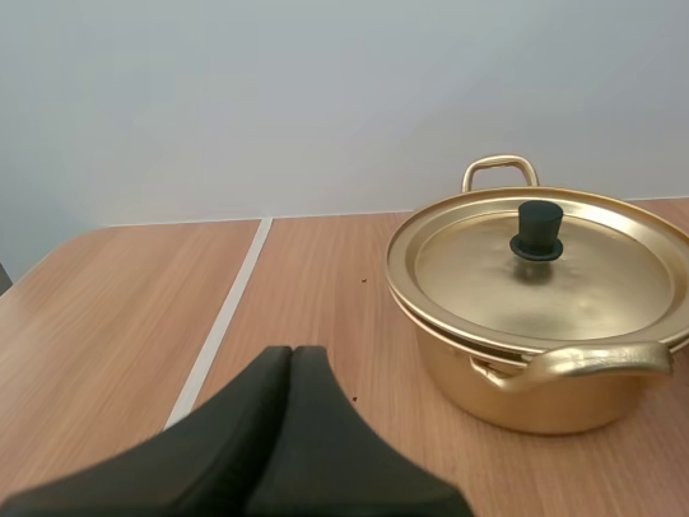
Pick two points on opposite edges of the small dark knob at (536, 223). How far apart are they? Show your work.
True span ≈ 3.3 cm
Edges: (536, 200), (536, 260)
Span in pixels = 260 - 200 = 60 px
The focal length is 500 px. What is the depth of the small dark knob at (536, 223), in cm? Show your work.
Distance = focal length · true span / span in pixels = 500 · 3.3 / 60 = 27.5 cm
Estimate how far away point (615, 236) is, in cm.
29.0
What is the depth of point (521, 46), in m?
0.405
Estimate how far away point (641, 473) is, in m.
0.235
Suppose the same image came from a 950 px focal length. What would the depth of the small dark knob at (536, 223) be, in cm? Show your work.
Distance = focal length · true span / span in pixels = 950 · 3.3 / 60 = 52.2 cm
